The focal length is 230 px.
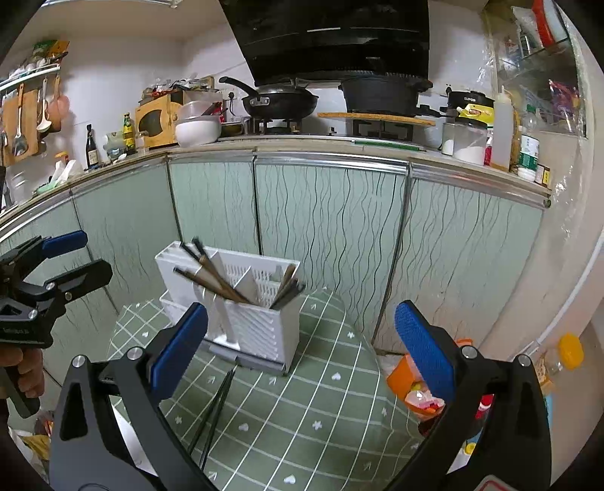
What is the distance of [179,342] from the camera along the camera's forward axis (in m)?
0.078

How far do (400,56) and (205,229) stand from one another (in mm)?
1119

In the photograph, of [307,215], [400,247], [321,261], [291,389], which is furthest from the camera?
[321,261]

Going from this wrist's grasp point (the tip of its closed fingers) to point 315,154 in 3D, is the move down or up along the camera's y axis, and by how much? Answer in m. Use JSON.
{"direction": "up", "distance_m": 0.269}

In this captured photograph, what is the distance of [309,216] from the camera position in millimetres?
684

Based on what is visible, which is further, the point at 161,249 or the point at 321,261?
the point at 161,249

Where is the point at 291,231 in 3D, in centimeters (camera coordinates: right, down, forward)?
(-2.6, -3.2, 73.2)

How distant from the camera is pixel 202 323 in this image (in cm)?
10.0

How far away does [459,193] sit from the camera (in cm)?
46.3

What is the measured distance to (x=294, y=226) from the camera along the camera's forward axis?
0.721m

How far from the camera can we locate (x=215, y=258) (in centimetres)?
34.9

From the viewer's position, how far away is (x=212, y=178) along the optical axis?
0.767 m

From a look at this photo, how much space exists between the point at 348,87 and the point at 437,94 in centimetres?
48.7

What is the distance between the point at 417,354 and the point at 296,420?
0.979 ft

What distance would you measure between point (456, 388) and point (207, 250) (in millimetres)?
370

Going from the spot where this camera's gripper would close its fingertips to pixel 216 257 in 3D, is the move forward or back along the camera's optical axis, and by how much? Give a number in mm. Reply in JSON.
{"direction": "forward", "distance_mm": 225}

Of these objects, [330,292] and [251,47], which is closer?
[330,292]

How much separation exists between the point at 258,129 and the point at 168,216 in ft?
1.845

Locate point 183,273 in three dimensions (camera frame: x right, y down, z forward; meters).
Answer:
(-0.135, 0.037, 0.246)

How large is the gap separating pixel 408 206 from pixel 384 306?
0.337 metres

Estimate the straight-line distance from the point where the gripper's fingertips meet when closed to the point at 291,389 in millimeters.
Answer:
286

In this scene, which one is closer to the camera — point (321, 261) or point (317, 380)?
point (317, 380)

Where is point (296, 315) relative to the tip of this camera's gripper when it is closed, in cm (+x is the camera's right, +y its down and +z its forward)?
(-0.6, 8.1, 22.8)

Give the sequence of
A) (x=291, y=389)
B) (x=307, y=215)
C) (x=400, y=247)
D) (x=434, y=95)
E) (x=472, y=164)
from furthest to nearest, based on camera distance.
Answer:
(x=434, y=95), (x=307, y=215), (x=400, y=247), (x=472, y=164), (x=291, y=389)

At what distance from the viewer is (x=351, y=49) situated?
74.3cm

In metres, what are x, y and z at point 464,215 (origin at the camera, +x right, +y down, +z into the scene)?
(0.418, -0.065, 0.478)

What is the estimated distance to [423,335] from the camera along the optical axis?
8.1 cm
